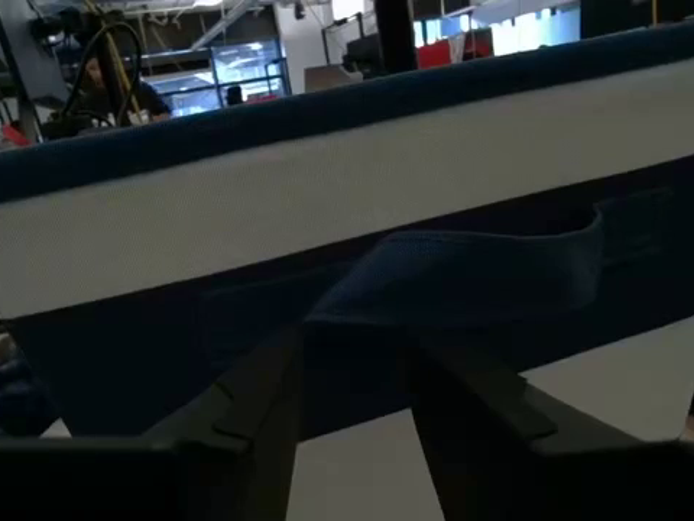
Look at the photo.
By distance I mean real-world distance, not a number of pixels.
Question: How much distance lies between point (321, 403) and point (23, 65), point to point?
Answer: Looks like 123.7 centimetres.

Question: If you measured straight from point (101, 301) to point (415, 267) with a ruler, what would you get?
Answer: Estimated: 7.9 centimetres.

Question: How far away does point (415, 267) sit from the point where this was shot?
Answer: 12.3 centimetres or so.

